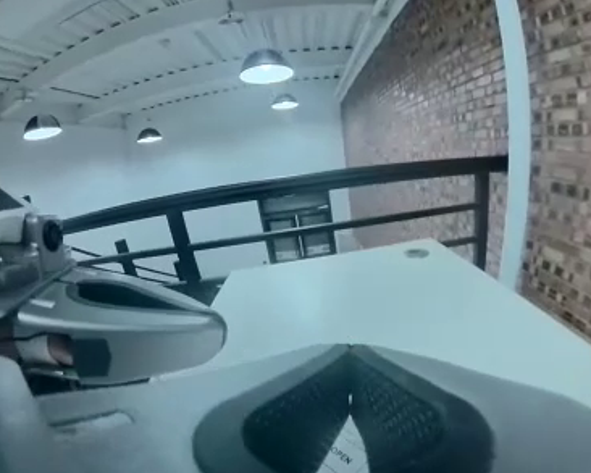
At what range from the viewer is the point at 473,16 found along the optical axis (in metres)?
0.798

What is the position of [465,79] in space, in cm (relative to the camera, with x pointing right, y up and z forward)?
(96.1, 93.3, 104.4)

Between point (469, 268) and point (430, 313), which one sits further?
point (469, 268)

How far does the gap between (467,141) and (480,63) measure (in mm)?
468

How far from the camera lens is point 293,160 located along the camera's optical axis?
544.7cm

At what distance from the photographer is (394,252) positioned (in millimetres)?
620

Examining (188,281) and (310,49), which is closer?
(188,281)

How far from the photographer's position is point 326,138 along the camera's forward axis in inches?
209.49

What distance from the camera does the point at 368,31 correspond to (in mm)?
2162

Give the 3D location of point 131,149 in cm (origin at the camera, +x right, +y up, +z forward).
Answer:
(-396.4, 197.2, 531.6)

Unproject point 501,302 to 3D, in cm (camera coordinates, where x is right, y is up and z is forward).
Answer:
(35.1, -12.4, 32.6)

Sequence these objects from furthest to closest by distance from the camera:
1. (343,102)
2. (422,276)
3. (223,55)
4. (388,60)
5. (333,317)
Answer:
1. (343,102)
2. (223,55)
3. (388,60)
4. (422,276)
5. (333,317)

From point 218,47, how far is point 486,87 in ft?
12.164

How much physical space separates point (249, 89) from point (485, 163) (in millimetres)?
5372

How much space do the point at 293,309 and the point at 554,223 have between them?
1.094 meters

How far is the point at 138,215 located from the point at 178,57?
140.59 inches

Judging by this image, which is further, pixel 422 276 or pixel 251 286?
pixel 251 286

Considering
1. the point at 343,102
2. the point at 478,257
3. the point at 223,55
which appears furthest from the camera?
the point at 343,102

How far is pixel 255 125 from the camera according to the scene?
5.196 metres

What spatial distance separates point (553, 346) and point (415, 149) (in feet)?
6.854

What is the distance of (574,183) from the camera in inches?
21.08

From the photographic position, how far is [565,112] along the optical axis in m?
0.496

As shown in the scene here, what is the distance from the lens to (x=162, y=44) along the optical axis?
8.812 ft
